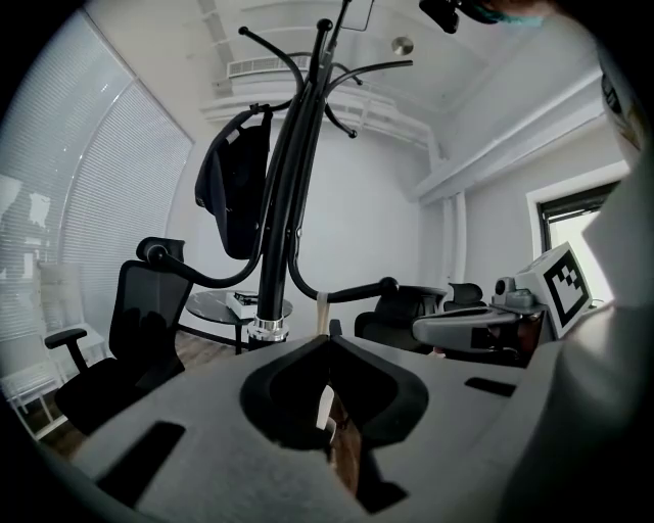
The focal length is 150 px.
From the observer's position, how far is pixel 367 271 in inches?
63.63

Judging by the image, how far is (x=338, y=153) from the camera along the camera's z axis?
5.450ft

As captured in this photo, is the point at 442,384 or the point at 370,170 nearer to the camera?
the point at 442,384

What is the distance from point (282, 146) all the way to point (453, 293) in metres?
1.336

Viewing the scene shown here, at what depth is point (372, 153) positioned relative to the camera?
5.521ft

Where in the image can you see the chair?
(134, 318)

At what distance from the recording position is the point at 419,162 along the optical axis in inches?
67.91

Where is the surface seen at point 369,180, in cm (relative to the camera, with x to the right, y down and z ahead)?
(49.2, -93.2, 166.4)

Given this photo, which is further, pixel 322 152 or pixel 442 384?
pixel 322 152

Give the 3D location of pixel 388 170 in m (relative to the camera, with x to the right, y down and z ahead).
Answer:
(0.760, -1.111, 1.686)

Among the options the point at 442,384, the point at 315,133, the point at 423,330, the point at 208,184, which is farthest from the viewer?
the point at 315,133

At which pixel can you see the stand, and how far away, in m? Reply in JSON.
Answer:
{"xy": [292, 194], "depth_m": 0.181}

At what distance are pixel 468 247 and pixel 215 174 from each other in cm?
189.0

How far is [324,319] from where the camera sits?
16.4 cm

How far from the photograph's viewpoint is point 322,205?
1.620m

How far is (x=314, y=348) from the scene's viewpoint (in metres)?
0.089

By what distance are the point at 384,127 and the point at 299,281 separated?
2110mm

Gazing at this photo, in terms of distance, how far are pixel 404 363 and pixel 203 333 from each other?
91.58 inches

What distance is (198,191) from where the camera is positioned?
0.586 feet

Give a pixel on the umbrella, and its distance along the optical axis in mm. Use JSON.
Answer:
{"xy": [232, 190], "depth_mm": 245}
